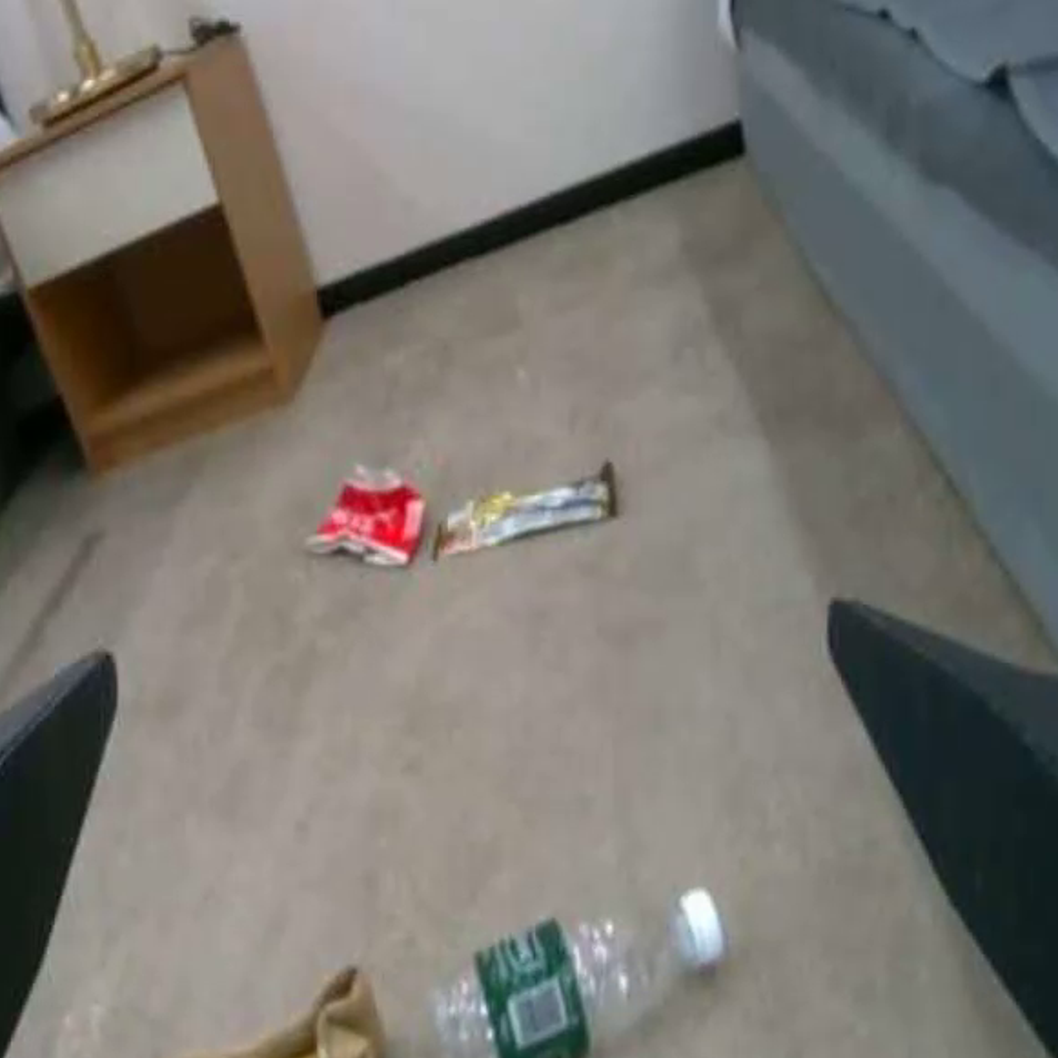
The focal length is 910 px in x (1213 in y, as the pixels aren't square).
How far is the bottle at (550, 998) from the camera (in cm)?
52.0
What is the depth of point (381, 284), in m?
1.777
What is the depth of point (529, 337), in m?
1.371
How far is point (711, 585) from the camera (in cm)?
81.2
